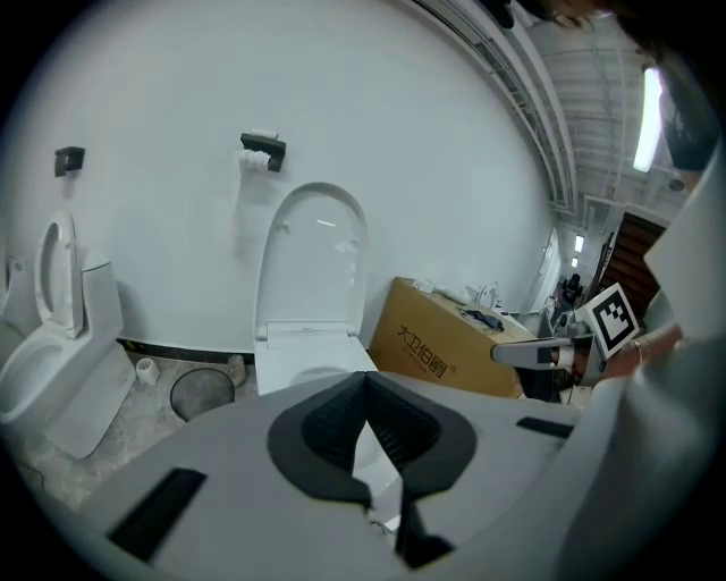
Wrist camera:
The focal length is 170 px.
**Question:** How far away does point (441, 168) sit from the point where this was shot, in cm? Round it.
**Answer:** The depth is 87 cm.

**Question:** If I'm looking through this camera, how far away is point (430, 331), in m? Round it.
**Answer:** It's roughly 0.75 m from the lens.

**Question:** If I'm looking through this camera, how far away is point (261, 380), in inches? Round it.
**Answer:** 16 in from the camera.

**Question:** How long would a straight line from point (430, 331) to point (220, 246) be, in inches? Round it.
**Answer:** Roughly 40 in in a straight line.

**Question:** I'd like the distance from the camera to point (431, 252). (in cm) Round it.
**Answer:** Around 109 cm.

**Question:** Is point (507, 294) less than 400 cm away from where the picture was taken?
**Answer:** Yes

